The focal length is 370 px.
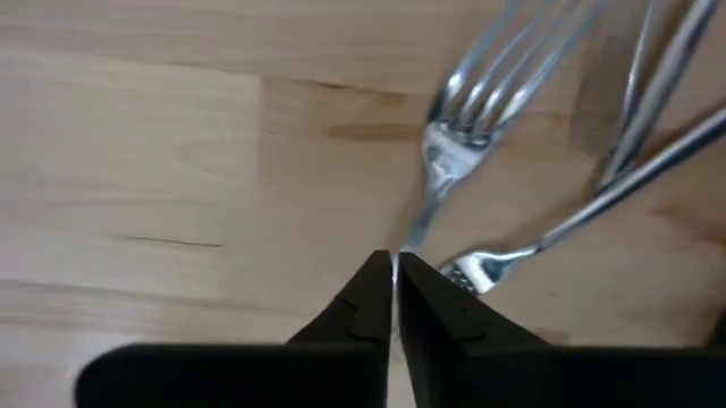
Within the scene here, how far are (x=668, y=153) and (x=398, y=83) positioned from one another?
0.352 feet

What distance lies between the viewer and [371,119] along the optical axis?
0.132 metres

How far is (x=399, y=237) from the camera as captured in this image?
15.1 cm

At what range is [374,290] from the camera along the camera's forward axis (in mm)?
75

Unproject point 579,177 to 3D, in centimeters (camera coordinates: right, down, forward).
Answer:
(8.5, -1.1, 14.3)

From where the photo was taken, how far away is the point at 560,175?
0.142 m

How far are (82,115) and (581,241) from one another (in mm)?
199

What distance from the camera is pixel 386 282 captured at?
7.9cm

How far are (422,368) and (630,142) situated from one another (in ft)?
0.393

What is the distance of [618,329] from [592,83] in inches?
4.66

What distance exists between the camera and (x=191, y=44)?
121 mm

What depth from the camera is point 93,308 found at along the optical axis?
161 mm

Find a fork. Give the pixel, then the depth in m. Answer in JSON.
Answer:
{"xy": [482, 118], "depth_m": 0.133}

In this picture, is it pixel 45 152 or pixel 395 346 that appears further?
pixel 395 346

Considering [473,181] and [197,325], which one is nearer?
[473,181]

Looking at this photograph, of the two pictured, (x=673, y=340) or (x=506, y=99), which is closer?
(x=506, y=99)

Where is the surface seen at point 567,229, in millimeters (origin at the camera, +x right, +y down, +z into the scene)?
(85, 10, 151)

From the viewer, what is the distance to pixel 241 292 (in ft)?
0.524
